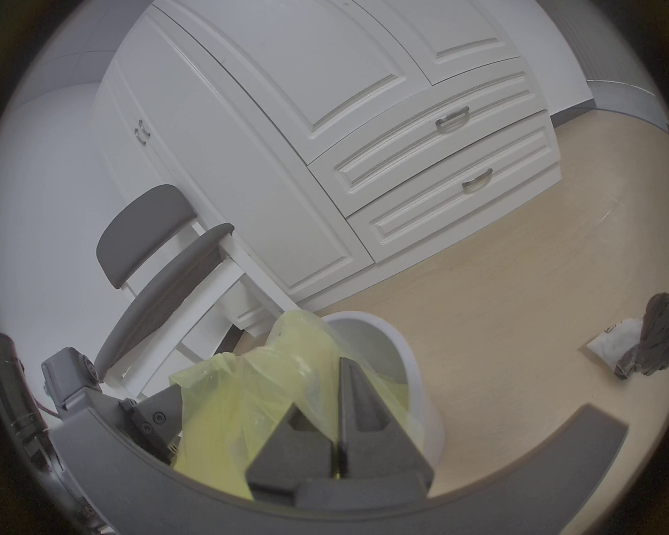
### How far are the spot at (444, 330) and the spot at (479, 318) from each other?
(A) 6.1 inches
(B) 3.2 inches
(B)

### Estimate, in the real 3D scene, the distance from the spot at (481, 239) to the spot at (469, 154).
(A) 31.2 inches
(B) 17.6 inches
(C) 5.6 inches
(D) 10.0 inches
(D)

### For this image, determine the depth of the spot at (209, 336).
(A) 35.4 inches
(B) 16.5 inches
(A)

